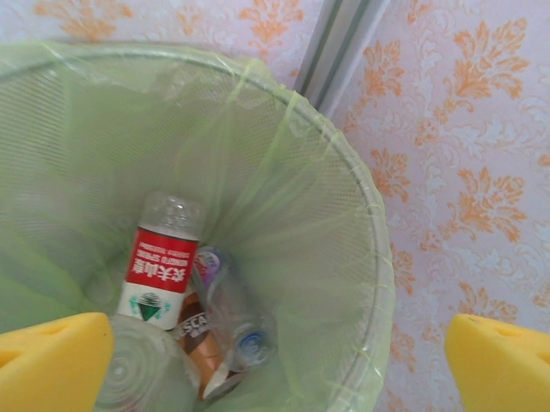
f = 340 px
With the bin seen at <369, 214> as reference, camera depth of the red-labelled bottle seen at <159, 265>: farther.
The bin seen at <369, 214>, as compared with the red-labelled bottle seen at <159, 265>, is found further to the right in the image.
